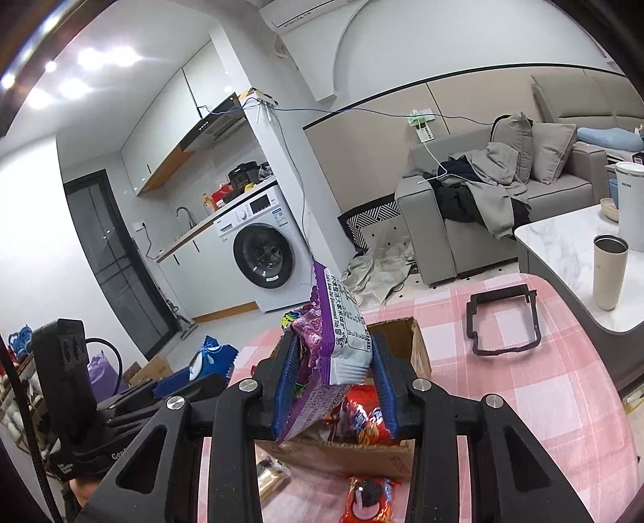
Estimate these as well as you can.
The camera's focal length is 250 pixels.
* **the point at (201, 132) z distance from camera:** 1.8 m
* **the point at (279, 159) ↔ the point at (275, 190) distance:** 0.2 m
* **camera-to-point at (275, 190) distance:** 1.7 m
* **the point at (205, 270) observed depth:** 2.3 m
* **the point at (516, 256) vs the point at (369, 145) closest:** the point at (516, 256)
